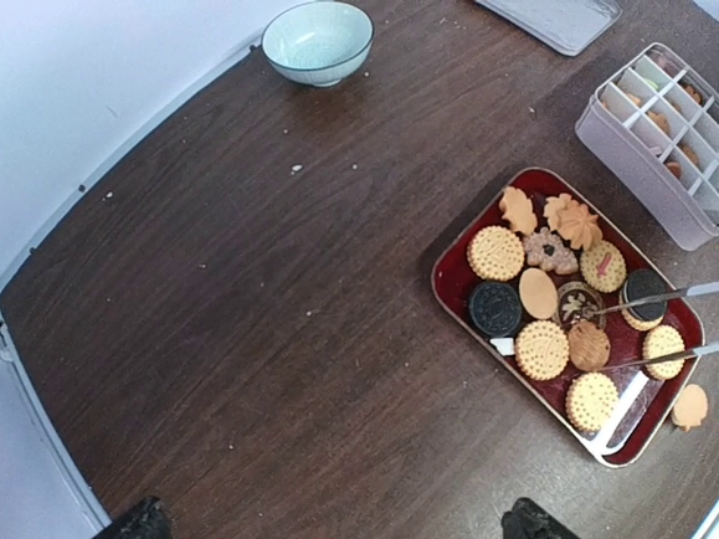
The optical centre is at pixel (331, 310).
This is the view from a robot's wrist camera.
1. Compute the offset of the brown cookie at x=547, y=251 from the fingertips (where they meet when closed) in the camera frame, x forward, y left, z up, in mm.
(227, -181, 103)
